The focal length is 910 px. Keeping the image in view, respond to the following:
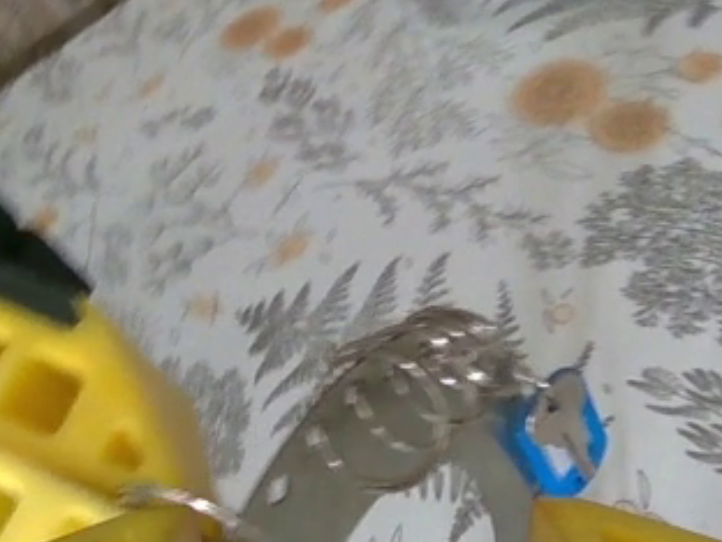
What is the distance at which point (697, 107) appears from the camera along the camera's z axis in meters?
0.341

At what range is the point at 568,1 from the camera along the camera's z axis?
41.6cm

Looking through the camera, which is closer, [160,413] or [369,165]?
[160,413]

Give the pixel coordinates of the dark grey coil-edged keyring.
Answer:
(406,397)

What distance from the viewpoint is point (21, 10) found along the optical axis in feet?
2.178

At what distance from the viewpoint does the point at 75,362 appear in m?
0.136

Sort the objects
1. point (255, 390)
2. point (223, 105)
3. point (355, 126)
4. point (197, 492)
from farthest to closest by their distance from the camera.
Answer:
point (223, 105) → point (355, 126) → point (255, 390) → point (197, 492)

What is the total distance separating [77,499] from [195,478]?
0.060ft

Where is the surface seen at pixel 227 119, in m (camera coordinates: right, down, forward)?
(-0.069, -0.079, 0.468)

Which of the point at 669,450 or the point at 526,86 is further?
the point at 526,86

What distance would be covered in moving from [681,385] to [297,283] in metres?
0.156

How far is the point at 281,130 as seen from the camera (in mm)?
440

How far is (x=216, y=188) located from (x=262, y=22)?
140 millimetres

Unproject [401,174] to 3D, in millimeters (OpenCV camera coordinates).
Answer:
(17, -41, 384)

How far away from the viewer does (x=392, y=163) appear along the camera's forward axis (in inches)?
15.40

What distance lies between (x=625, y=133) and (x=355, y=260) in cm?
11.7

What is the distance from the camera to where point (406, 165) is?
38.6 cm

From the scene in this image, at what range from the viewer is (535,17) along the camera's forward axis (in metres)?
0.418

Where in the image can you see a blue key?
[556, 441]
